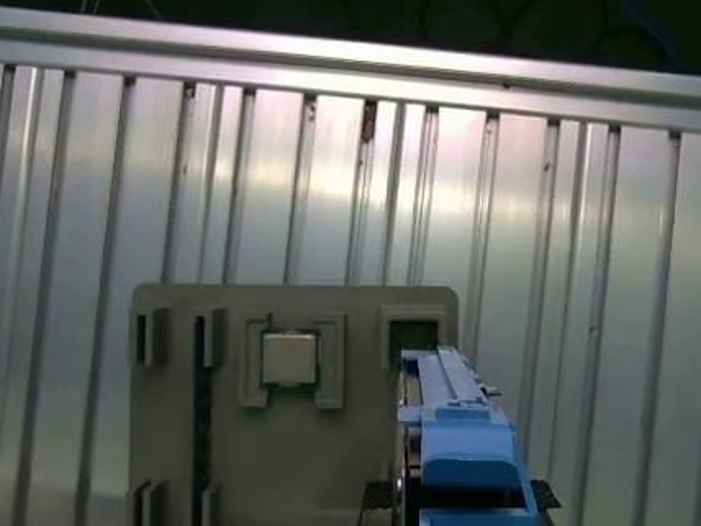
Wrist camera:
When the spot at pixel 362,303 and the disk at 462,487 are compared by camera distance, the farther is the spot at pixel 362,303.
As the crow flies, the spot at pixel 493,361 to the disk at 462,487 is 306 mm.
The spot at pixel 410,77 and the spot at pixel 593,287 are 183 mm apart.
